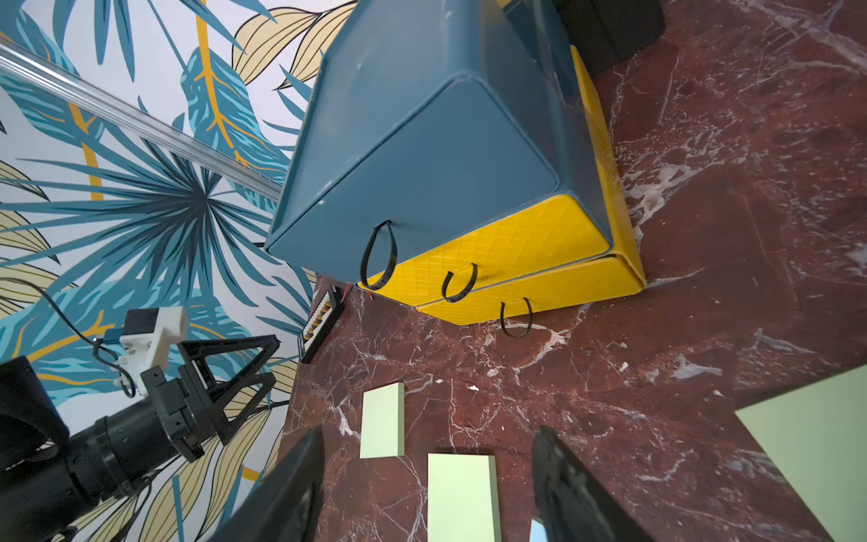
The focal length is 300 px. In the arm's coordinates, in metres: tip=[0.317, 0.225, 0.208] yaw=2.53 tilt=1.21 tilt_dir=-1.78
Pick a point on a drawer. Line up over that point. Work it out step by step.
Drawer: pixel (600, 279)
Going straight down, the gripper lands at: (634, 463)
Error right in the image ≈ 0.027 m, after correcting for the viewing angle (in raw pixels, the point is left of the landing spot)
Error up in the image ≈ 0.104 m
Image right, in the arm's axes = (cos(yaw), sin(yaw)) = (cos(2.53), sin(2.53)) = (-0.819, 0.574)
Image up, in the arm's axes = (-sin(yaw), cos(yaw)) = (-0.574, -0.819)
Move = error right × image right + error up × image up = 0.027 × (-0.819, 0.574) + 0.104 × (-0.574, -0.819) = (-0.082, -0.070) m
Target = tip + move = (0.317, 0.225) + (-0.082, -0.070) = (0.235, 0.155) m
Length of the move = √((-0.082)² + (-0.070)²) = 0.108 m
Lined up before moving (within 0.02 m)? 0.108 ≥ 0.02, so no
